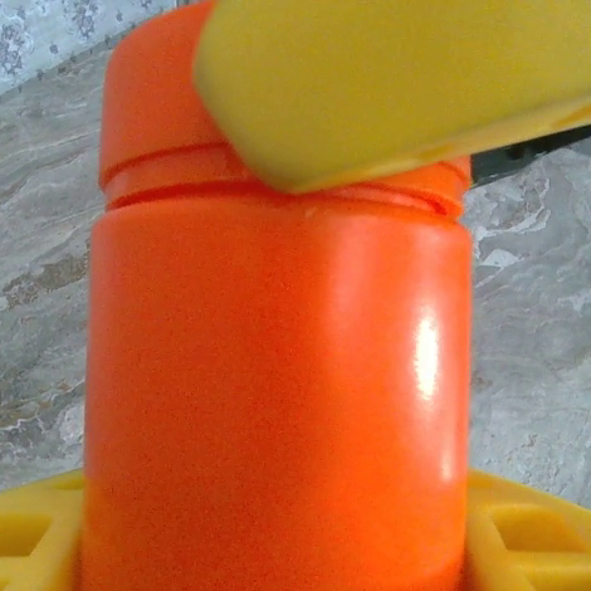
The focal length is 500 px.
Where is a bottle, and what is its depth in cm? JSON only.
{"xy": [276, 408], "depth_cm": 5.2}
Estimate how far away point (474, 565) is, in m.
0.061
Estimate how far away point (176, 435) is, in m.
0.054
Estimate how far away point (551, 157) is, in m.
0.535
